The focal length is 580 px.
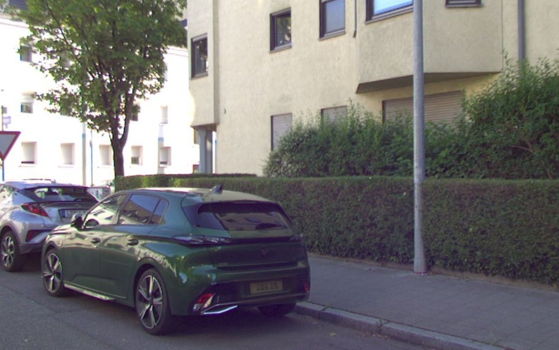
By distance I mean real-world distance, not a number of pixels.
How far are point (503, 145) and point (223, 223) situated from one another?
4.86 metres

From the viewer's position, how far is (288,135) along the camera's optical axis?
1533 centimetres

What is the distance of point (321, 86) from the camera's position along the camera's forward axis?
1427cm

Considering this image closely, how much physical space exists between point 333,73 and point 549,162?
6.77 m

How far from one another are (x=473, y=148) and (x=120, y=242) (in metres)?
5.47

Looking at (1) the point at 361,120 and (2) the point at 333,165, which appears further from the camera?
(2) the point at 333,165

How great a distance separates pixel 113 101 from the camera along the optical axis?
68.0ft

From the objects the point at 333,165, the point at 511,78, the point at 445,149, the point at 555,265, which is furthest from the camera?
the point at 333,165

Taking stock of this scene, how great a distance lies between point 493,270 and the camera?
7.62 metres

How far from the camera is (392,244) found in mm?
8783

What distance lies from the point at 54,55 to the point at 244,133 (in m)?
7.16

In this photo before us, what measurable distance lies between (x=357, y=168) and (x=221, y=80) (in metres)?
7.98

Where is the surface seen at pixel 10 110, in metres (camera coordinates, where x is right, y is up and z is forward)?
(-16.19, 3.78, 34.77)

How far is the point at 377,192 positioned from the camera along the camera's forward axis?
8888mm

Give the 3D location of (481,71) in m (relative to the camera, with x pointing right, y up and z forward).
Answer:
(3.75, 1.86, 10.74)

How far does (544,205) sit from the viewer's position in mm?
7114

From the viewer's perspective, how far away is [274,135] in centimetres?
1569

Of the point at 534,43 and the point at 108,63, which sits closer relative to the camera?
the point at 534,43

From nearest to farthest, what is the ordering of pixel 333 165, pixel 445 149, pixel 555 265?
1. pixel 555 265
2. pixel 445 149
3. pixel 333 165

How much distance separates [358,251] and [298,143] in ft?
12.1

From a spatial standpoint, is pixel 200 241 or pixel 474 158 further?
pixel 474 158

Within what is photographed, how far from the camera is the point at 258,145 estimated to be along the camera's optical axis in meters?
16.2

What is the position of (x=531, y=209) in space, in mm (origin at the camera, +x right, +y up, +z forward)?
(3096, -406, 7137)
